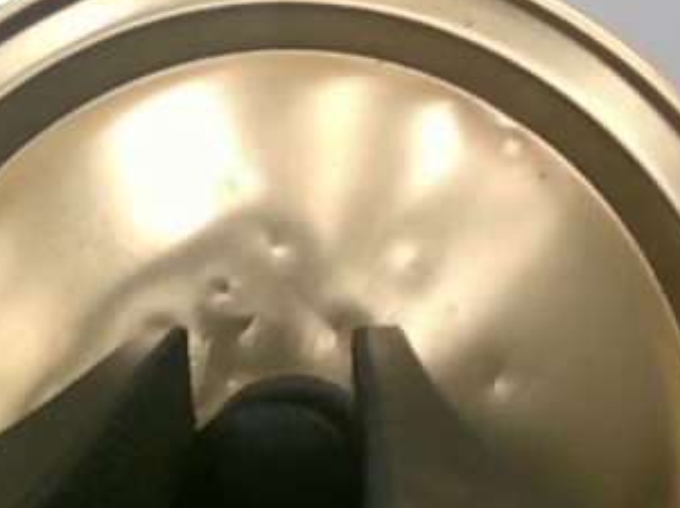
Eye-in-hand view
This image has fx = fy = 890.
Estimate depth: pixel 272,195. ~5.8 inches
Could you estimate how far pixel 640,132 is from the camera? ~5.5 inches
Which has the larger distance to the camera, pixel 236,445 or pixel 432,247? pixel 432,247
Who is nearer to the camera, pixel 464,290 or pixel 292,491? pixel 292,491
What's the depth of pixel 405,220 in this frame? ~5.8 inches
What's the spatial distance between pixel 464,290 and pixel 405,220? ~0.6 inches
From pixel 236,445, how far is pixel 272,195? ~1.7 inches
